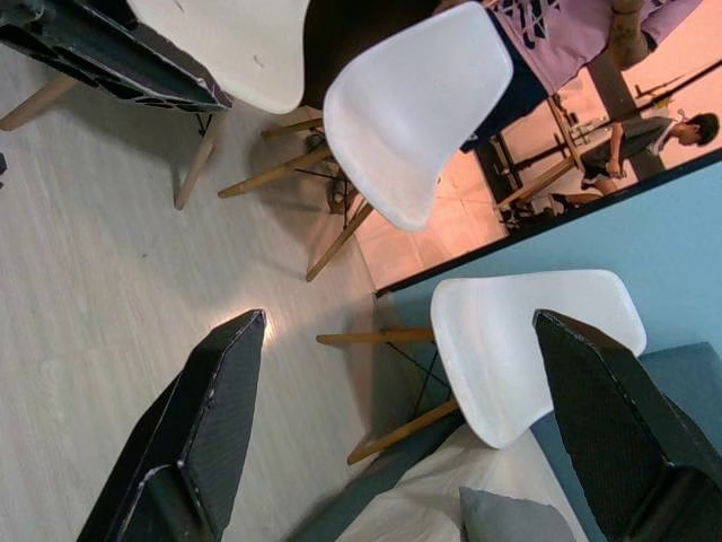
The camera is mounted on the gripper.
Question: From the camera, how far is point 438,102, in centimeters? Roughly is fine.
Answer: 122 centimeters

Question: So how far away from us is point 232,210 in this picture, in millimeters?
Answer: 1178 millimeters

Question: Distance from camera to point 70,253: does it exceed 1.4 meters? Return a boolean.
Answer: false

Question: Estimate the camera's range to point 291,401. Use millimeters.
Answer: 1095 millimeters

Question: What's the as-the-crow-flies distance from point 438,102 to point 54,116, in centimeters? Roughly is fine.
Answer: 88 centimeters

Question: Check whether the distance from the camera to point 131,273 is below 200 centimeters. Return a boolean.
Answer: true

